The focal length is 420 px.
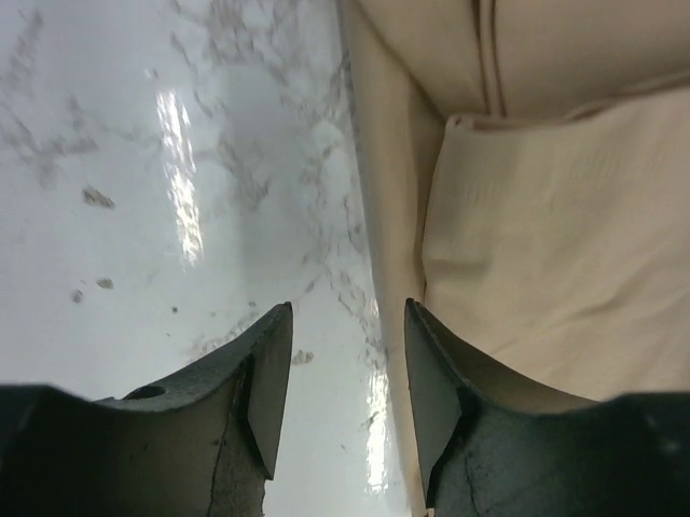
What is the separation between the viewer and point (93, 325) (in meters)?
0.17

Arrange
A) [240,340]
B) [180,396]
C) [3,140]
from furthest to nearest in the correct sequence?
1. [3,140]
2. [240,340]
3. [180,396]

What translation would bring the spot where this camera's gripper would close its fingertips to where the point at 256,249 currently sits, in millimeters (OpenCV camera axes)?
(-36, -23, 18)

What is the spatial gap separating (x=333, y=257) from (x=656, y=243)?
138mm

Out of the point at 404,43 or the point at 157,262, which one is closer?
the point at 404,43

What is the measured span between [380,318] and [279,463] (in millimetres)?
96

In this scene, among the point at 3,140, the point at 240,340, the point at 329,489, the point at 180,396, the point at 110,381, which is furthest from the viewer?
the point at 329,489

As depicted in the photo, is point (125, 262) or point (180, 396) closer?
point (180, 396)

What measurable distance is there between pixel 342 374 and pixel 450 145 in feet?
0.37

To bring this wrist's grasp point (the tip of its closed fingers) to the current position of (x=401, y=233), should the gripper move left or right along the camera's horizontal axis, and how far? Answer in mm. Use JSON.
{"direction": "right", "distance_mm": 22}

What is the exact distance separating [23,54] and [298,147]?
0.289 ft

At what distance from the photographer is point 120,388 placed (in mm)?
181

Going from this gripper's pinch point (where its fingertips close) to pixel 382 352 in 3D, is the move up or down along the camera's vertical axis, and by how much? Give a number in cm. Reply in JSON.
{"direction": "down", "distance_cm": 2.5}

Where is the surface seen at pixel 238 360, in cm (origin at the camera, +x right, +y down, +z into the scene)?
(-2.5, 2.2, 9.3)

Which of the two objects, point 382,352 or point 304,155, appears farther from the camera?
point 382,352

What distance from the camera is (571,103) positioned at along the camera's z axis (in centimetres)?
15.9

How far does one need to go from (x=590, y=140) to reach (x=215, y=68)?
0.437ft

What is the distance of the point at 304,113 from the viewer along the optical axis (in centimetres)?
15.1

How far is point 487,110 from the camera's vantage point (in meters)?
0.16

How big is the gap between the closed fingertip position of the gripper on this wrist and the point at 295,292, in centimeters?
3.7

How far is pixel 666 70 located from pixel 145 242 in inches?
8.19

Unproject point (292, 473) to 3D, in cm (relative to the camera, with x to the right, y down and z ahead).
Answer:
(-3.1, 11.2, 22.0)

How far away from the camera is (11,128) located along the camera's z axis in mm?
136

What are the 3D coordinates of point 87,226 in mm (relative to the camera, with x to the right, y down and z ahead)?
(-96, -12, 152)

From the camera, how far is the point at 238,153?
0.15m

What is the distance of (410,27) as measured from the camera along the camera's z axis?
139 mm

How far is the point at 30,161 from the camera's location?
0.14m
